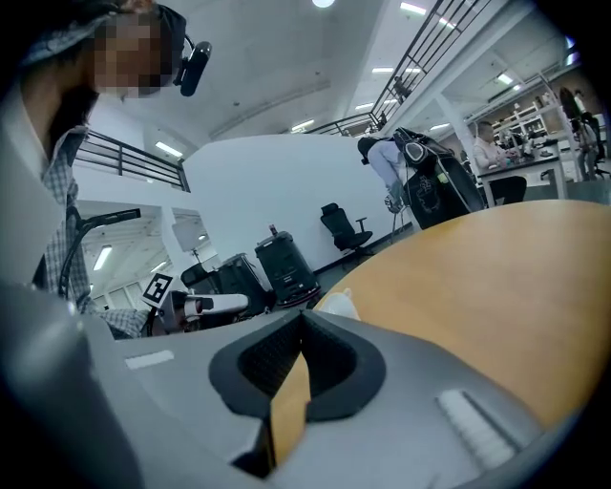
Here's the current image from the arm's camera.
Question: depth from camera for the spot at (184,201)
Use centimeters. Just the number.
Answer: 203.6

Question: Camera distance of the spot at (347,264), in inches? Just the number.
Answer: 90.9

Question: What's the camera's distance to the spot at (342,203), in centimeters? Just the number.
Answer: 243.7

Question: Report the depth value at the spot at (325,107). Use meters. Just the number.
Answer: 4.988

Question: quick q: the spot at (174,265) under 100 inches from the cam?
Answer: Yes.

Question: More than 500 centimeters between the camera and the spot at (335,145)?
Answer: No.

